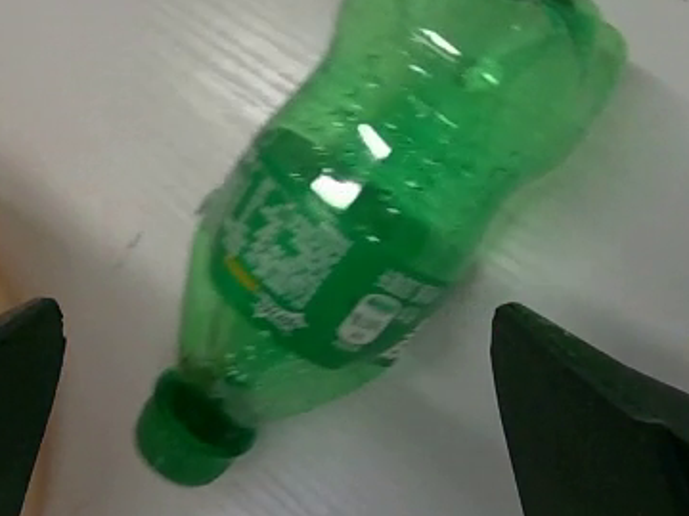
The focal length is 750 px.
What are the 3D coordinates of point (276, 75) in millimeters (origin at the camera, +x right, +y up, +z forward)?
(-20, 53, 215)

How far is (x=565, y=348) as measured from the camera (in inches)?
4.60

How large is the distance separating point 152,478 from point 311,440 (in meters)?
0.053

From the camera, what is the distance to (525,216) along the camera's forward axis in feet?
0.655

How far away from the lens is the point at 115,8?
227 mm

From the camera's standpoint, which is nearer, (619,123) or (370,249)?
(370,249)

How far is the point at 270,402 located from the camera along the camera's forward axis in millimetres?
177

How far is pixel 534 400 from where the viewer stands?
0.407 ft

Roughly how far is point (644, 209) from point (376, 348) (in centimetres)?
8.1

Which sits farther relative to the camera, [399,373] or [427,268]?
[399,373]

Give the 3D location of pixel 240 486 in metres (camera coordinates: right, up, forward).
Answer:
(-0.031, -0.067, 0.223)

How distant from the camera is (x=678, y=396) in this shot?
0.099 m

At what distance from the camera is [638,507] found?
8.6 cm

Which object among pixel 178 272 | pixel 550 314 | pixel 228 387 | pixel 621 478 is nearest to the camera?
pixel 621 478

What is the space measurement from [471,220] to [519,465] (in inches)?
2.01

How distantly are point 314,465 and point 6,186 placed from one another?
133 mm

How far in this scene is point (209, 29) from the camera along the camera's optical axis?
219 millimetres

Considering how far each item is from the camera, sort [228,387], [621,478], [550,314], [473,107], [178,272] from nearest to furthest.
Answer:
[621,478], [473,107], [228,387], [550,314], [178,272]

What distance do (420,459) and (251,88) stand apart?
0.378 ft

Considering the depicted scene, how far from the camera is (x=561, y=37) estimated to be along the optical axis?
0.147 metres

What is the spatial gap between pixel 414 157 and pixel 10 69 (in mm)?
157

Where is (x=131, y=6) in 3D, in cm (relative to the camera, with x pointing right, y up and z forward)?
(-6.6, 7.8, 22.5)

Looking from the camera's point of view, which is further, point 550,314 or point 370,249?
point 550,314
